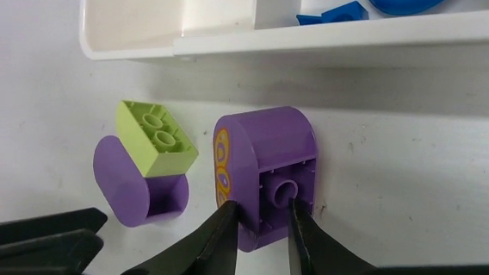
With the camera turning leftward, would whatever is at the centre of the current view leave the shot later or earlier than the green block at [156, 143]?
Earlier.
Moving the rounded purple lego at [139, 199] the least distance sideways to touch a side border, which border, left or right, would it touch?
Left.
As the wrist camera sees it, which direction, right or left, takes the gripper away from contact with the rounded purple lego at [139, 199]?
Right.
If the image were cropped to keep only x >= width / 2, would the green block at [156, 143] be cut out?
Yes.
